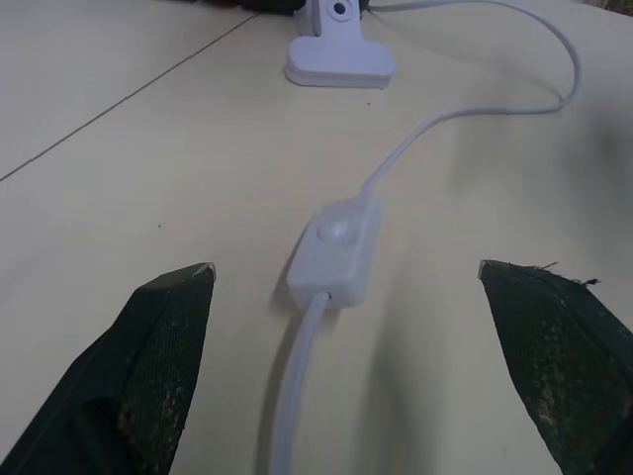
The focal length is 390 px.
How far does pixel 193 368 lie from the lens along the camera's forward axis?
0.084m

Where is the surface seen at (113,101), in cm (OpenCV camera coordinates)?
(-11.4, -7.7, 21.7)

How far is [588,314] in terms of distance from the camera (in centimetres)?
6.8

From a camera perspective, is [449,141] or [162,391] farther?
[449,141]

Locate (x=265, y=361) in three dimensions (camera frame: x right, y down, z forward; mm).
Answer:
(-18, 43, 135)

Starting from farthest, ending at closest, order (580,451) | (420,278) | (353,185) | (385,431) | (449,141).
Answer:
1. (449,141)
2. (353,185)
3. (420,278)
4. (385,431)
5. (580,451)

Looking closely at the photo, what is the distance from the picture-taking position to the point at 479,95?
271mm

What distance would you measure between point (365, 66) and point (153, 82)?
133mm

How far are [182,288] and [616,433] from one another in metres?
0.079

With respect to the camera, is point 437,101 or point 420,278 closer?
point 420,278

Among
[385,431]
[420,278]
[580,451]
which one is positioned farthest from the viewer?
[420,278]

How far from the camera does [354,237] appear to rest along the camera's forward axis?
0.476 ft

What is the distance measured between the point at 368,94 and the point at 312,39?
5.1 cm

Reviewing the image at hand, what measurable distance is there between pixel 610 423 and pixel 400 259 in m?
0.113

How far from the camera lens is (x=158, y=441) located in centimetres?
6.6

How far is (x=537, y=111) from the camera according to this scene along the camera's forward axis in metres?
0.266

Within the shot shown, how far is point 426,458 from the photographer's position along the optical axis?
0.124 metres

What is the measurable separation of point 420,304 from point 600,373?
3.80 inches

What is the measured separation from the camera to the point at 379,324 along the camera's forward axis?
15.0 cm

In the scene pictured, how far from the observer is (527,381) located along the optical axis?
0.262ft

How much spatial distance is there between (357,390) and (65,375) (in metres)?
0.095

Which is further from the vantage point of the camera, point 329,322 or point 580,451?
point 329,322

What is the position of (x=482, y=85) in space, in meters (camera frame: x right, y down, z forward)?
(0.120, -0.111, 0.280)
